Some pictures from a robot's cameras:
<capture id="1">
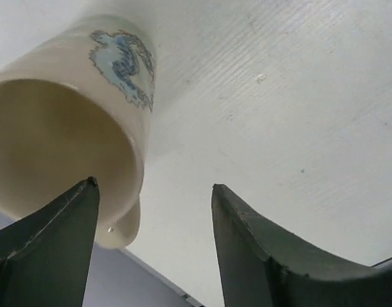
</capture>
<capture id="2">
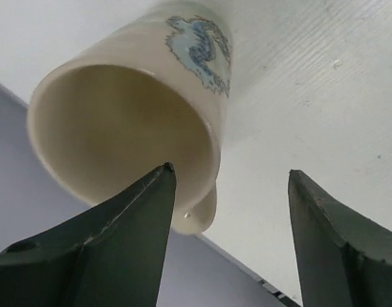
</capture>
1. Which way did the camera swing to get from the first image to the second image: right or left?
Left.
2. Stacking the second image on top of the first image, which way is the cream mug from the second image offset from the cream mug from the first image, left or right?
Right.
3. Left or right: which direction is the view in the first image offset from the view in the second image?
Right.
